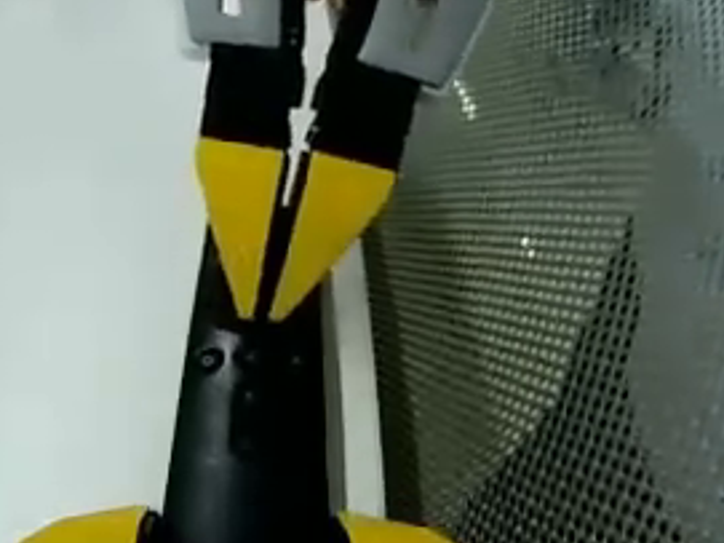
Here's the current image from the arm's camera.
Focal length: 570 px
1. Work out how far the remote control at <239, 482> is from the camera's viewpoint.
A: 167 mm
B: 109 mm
B: 109 mm
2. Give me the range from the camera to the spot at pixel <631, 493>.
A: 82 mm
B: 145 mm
B: 145 mm
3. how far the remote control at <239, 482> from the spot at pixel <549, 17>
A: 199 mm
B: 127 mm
A: 199 mm
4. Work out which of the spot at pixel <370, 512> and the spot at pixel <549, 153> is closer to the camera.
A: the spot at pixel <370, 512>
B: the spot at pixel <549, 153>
A: the spot at pixel <370, 512>
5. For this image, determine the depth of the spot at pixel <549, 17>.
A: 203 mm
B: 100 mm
A: 203 mm
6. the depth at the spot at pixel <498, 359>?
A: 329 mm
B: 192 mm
B: 192 mm
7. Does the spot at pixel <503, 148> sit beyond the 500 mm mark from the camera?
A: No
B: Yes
A: No
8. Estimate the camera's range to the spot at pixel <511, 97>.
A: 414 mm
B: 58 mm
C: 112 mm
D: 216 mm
D: 216 mm
